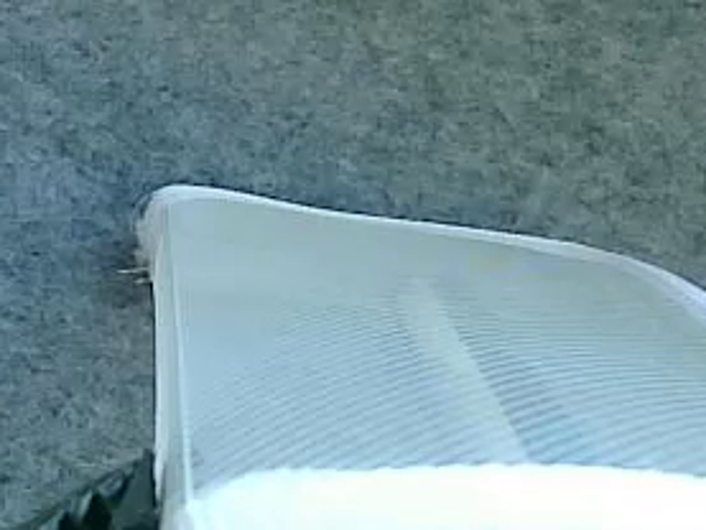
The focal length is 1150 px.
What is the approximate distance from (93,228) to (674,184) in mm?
165

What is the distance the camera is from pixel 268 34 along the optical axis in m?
0.334

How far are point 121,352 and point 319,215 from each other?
2.63 inches

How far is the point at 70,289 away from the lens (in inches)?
11.13

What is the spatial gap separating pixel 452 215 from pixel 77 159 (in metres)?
0.102

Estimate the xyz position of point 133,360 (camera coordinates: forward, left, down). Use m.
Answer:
(0.278, 0.054, 0.023)

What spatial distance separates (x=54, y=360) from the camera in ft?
0.896

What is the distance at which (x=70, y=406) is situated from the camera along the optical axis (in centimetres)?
26.9

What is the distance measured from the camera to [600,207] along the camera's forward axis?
0.333 metres

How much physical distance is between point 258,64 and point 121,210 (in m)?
0.063

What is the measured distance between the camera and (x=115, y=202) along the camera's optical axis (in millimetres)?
297

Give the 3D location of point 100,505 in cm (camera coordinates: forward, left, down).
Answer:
(12.7, 2.8, 2.7)

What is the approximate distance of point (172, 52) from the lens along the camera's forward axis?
323 millimetres

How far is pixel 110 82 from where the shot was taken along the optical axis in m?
0.314

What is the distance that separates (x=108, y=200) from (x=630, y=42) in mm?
167

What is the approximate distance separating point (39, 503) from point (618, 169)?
0.187 m

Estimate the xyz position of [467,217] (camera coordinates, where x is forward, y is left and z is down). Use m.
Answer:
(0.321, -0.031, -0.013)

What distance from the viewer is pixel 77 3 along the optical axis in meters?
0.323
